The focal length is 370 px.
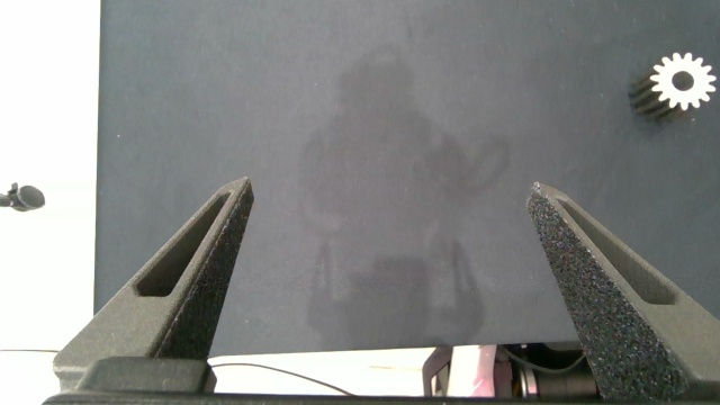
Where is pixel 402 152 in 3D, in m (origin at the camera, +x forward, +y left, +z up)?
(0.294, -0.034, 0.040)

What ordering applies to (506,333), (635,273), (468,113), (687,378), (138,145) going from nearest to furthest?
1. (687,378)
2. (635,273)
3. (506,333)
4. (468,113)
5. (138,145)

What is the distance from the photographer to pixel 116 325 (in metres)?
0.068

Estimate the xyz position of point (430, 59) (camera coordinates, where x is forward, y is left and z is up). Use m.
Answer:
(0.300, -0.058, 0.118)

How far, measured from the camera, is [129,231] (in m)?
0.306

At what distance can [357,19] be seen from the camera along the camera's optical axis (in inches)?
12.19

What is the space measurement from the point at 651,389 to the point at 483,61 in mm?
275

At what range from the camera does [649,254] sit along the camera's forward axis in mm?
269

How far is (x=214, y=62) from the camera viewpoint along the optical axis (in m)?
0.316

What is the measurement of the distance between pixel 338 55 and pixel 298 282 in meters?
0.191

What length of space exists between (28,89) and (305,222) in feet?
0.940

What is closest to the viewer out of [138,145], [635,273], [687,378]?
[687,378]

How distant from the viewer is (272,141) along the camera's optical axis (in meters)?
0.304

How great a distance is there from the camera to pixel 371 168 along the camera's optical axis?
0.966 feet

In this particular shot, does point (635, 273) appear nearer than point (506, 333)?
Yes

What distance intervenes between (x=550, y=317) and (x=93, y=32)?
0.458 metres

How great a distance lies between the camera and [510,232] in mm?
279

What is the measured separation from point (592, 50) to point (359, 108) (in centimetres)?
19.2

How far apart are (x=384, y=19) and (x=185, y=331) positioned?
300mm

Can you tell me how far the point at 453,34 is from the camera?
0.300 meters

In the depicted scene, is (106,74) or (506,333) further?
(106,74)

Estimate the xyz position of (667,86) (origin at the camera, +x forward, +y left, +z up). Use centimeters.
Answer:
(25.5, -21.7, 8.2)
